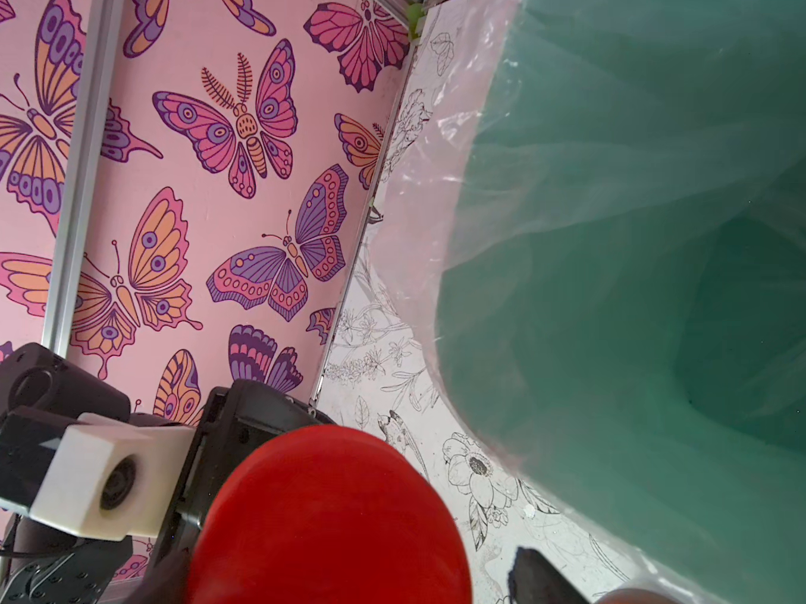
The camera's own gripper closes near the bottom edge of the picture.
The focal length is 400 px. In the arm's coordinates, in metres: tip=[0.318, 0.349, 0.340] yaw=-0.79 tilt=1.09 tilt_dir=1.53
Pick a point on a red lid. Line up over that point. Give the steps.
Red lid: at (327, 572)
Spot straight below the gripper: (353, 576)
Gap right in the picture ≈ 0.006 m (measured parallel to the ground, though from here the point appears left of the landing spot)
Gap up in the picture ≈ 0.004 m
Picture right, in the arm's axes = (cos(yaw), sin(yaw)) = (cos(-0.79), sin(-0.79)) = (0.704, -0.710)
Picture up, in the arm's axes = (-sin(yaw), cos(yaw)) = (0.710, 0.704)
Move = gap right × picture right + gap up × picture up = 0.006 × (0.704, -0.710) + 0.004 × (0.710, 0.704) = (0.007, -0.001) m
New position = tip + move = (0.318, 0.349) + (0.007, -0.001) = (0.325, 0.348) m
Distance to move = √(0.007² + (-0.001)²) = 0.007 m
Lined up before the move (within 0.02 m)? 0.007 < 0.02, so yes
